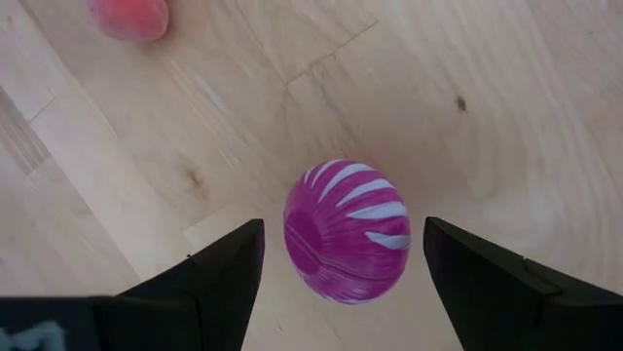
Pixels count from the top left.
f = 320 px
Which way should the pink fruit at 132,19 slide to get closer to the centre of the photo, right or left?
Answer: right
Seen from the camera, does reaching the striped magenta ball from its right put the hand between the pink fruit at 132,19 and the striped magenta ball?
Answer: no
